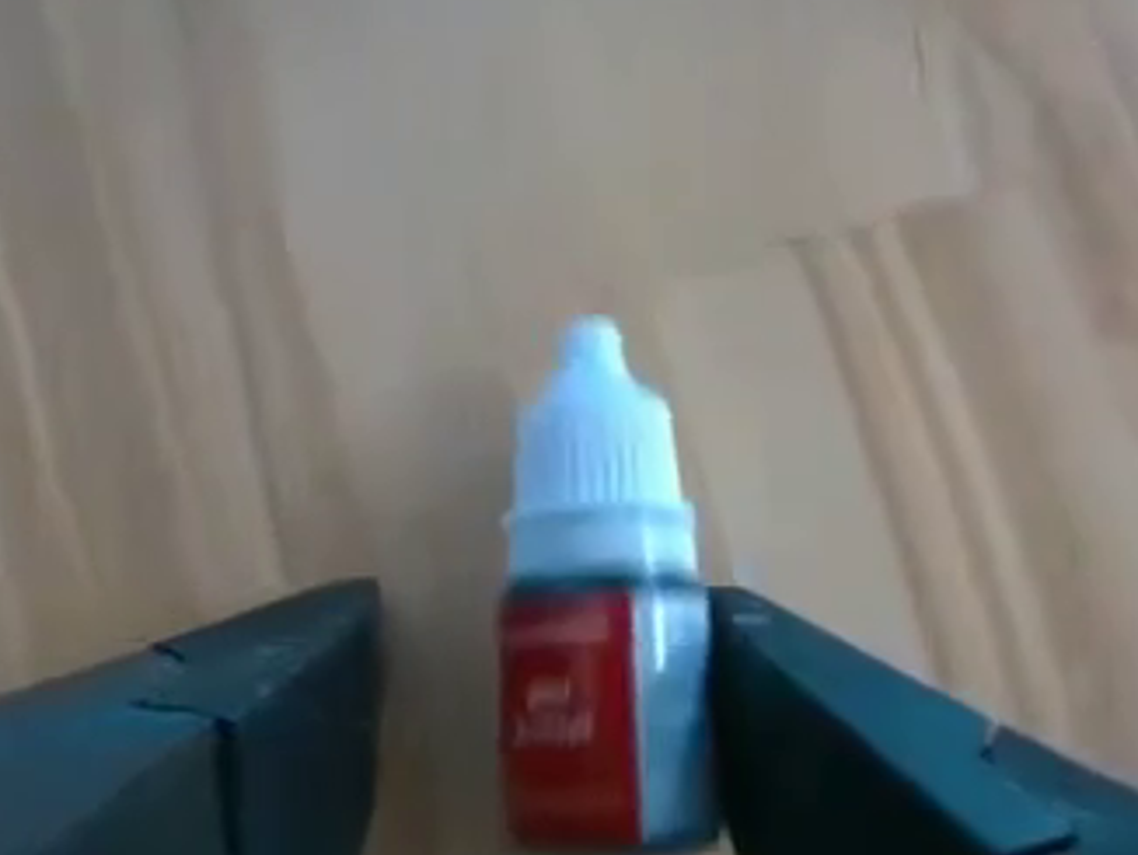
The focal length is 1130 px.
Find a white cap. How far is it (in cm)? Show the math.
Pixel: (602, 518)
Edge pixels: (516, 449), (670, 446)
Apparent span = sqrt((670 - 516)^2 + (449 - 446)^2) = 154 px
True span: about 1.4 cm
Depth = focal length * true span / apparent span = 1130 * 1.4 / 154 = 10.3 cm
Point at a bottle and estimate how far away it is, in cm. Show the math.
Pixel: (609, 626)
Edge pixels: (585, 319), (612, 849)
Apparent span = sqrt((612 - 585)^2 + (849 - 319)^2) = 531 px
True span: about 4.7 cm
Depth = focal length * true span / apparent span = 1130 * 4.7 / 531 = 10.0 cm
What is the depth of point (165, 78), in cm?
13.0
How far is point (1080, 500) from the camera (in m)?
0.113
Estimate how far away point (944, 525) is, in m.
0.114
